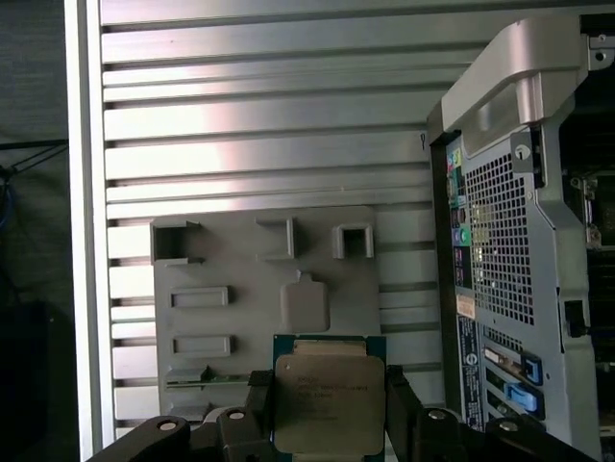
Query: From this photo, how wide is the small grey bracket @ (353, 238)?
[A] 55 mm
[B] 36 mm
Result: [B]
